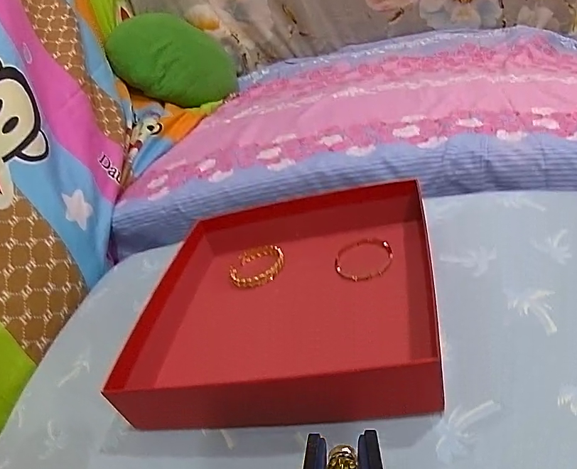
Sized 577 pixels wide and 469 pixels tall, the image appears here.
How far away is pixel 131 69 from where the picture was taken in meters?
0.931

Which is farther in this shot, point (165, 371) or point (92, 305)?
point (92, 305)

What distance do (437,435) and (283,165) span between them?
423mm

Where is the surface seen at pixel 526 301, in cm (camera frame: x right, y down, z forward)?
(18.2, 4.5, 30.1)

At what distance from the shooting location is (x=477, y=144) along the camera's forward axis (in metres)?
0.492

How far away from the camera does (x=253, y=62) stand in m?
1.257

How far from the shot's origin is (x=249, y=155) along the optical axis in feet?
2.165

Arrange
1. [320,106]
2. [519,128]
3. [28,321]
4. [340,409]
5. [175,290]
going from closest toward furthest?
[340,409], [175,290], [28,321], [519,128], [320,106]

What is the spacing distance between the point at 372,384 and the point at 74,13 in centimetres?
88.4

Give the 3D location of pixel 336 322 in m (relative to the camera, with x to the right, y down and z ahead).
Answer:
(0.039, 0.070, 0.349)

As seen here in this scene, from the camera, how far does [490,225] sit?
0.399 meters

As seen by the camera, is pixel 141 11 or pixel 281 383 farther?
pixel 141 11

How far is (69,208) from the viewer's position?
573 millimetres

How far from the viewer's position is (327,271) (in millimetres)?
411

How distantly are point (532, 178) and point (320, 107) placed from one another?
1.376ft

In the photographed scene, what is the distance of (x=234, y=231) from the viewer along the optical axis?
48.7cm

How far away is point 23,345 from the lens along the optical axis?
0.451 meters

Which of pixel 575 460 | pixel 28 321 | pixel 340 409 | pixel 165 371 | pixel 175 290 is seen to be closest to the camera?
pixel 575 460

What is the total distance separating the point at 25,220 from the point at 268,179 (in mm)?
322

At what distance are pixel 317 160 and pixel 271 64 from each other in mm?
820

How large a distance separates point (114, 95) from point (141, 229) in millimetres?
351

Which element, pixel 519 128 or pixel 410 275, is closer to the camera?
pixel 410 275

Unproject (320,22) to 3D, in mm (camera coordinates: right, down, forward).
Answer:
(71, -618, 1165)
